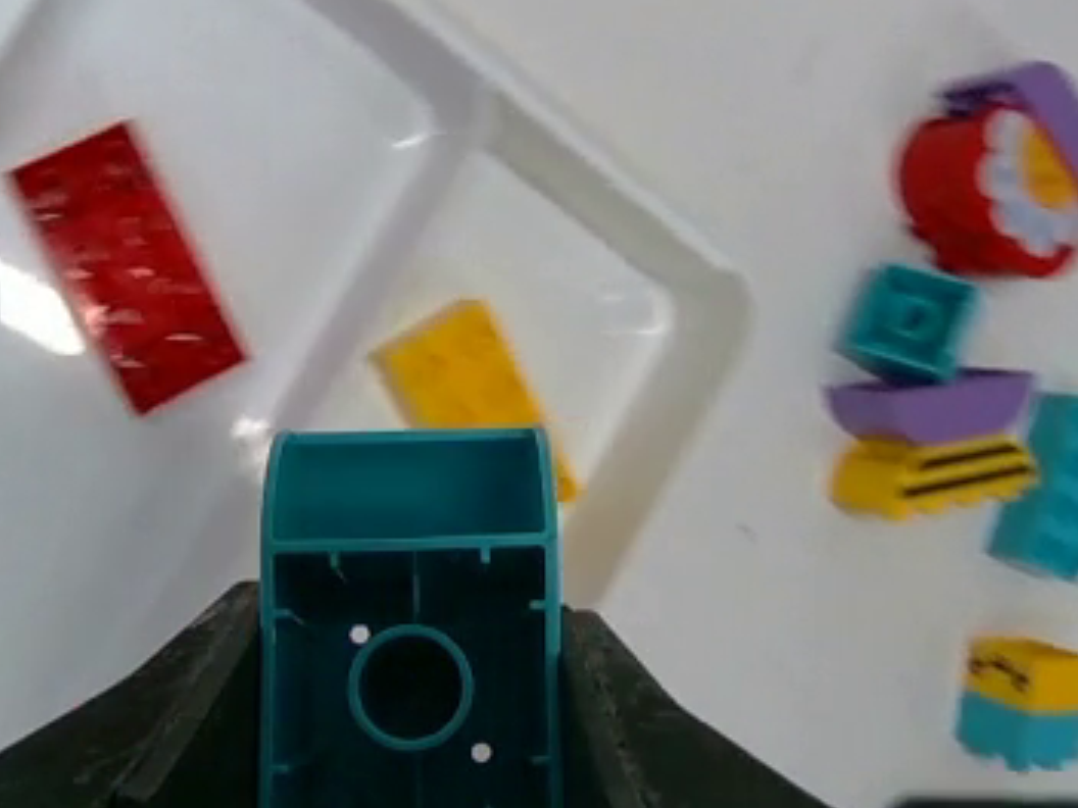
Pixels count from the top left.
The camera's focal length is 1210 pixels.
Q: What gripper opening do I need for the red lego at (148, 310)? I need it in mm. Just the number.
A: 30
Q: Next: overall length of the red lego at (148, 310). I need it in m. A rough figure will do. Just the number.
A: 0.06
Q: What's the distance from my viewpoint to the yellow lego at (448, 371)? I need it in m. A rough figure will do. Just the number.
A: 0.32
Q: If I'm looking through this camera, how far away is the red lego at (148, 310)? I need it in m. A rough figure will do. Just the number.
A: 0.29
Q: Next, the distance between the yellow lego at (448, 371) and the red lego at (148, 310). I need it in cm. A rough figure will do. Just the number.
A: 8
